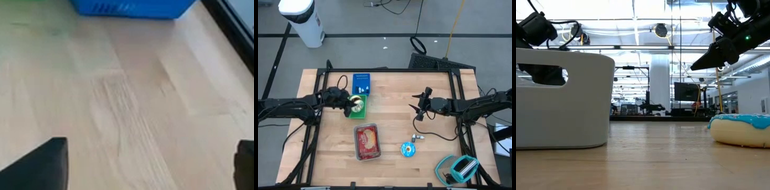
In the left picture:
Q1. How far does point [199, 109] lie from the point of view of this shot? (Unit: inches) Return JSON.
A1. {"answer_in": 14.7}

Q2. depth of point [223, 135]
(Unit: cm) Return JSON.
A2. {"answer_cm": 36.0}

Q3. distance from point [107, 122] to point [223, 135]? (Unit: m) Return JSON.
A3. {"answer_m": 0.111}

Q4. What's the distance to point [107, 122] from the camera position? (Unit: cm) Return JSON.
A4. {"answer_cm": 31.9}

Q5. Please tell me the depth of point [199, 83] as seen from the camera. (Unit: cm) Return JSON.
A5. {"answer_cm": 40.0}

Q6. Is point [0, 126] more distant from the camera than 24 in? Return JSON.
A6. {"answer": false}

